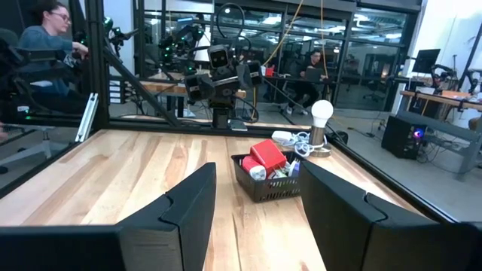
Between the red block located at (265, 153) and the white bulb located at (321, 108), the one closer to the camera is the red block.
A grasp on the red block located at (265, 153) requires a jaw opening of about 2.3 inches.
A grasp on the white bulb located at (321, 108) requires a jaw opening of about 2.2 inches.
